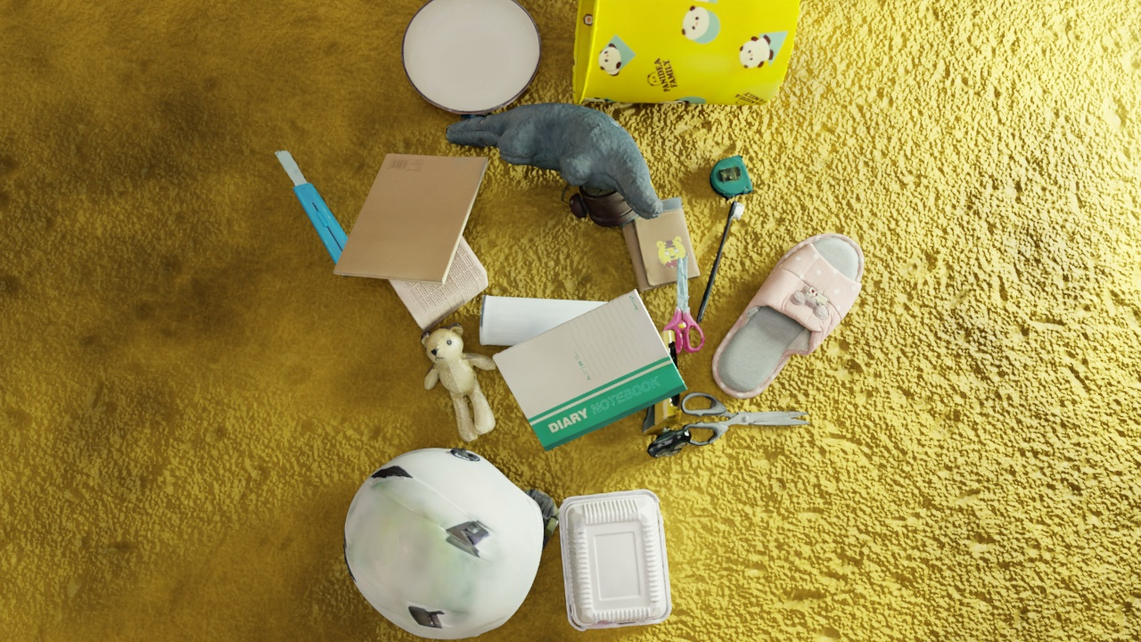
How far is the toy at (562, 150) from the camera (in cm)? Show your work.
Opposite edges: (448, 125), (663, 210)
Actual size across the view ≈ 29.8 cm
Apparent size = √((663 - 448)² + (210 - 125)²) = 231 px
Focal length ≈ 820 px
Distance from the camera = focal length × actual size / apparent size = 820 × 29.8 / 231 = 105.8 cm
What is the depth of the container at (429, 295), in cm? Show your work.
Opposite edges: (405, 307), (478, 258)
Actual size across the view ≈ 11.5 cm
Apparent size = √((478 - 405)² + (307 - 258)²) = 88 px
Distance from the camera = focal length × actual size / apparent size = 820 × 11.5 / 88 = 107.2 cm
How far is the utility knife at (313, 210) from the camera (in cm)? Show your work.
Opposite edges: (280, 150), (341, 254)
Actual size across the view ≈ 16.5 cm
Apparent size = √((341 - 280)² + (254 - 150)²) = 121 px
Distance from the camera = focal length × actual size / apparent size = 820 × 16.5 / 121 = 111.8 cm
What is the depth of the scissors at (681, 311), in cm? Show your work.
Opposite edges: (677, 260), (697, 351)
Actual size across the view ≈ 12.6 cm
Apparent size = √((697 - 677)² + (351 - 260)²) = 93 px
Distance from the camera = focal length × actual size / apparent size = 820 × 12.6 / 93 = 111.1 cm
